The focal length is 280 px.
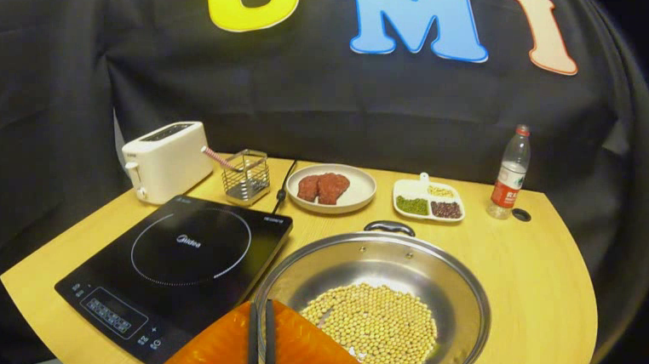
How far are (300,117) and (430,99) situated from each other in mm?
365

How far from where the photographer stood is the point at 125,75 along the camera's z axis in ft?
2.518

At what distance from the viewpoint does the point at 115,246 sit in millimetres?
341

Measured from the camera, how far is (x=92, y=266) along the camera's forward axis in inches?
11.27

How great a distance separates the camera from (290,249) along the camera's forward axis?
46.3 cm

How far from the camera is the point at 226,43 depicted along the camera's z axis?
2.219 feet

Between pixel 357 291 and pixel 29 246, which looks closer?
pixel 357 291

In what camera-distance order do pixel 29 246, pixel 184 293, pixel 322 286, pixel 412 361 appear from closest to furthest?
pixel 412 361, pixel 184 293, pixel 322 286, pixel 29 246

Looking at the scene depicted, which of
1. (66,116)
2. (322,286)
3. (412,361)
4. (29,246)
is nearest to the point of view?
(412,361)

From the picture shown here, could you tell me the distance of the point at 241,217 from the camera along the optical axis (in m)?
0.456

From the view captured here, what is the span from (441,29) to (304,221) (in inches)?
24.74

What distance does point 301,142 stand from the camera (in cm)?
79.5

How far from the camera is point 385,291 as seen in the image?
13.91 inches

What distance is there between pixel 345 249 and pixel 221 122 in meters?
0.660

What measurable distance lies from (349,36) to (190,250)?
658 mm

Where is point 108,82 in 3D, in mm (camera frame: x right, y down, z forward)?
(-857, -497, 806)

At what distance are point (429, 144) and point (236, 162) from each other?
583mm

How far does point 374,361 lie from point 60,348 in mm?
432

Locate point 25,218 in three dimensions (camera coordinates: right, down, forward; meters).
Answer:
(-1.010, 0.140, 0.503)

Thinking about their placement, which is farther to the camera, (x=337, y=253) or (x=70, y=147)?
(x=70, y=147)

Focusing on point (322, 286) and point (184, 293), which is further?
point (322, 286)

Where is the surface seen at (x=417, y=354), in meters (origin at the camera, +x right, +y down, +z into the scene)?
(0.129, 0.226, 0.255)

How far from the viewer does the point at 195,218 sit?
0.440 meters
